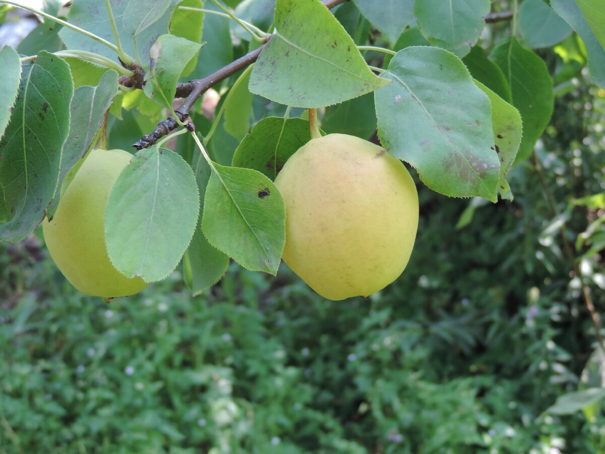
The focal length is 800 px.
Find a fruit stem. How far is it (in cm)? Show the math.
Pixel: (103, 133)
Endpoints: (101, 149), (108, 110)
Size in the image = sqrt((108 - 101)**2 + (149 - 110)**2) = 40 px
Real size ~ 1.9 cm
Distance from the camera = focal length * real size / size in the image = 800 * 1.9 / 40 = 38.0 cm
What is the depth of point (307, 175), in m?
0.34
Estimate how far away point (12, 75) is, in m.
0.32
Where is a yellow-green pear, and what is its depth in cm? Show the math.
Pixel: (347, 216)
Endpoints: (336, 133), (359, 294)
Size in the image = sqrt((359 - 336)**2 + (294 - 133)**2) = 163 px
Real size ~ 6.9 cm
Distance from the camera = focal length * real size / size in the image = 800 * 6.9 / 163 = 33.9 cm
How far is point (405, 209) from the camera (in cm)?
34.4
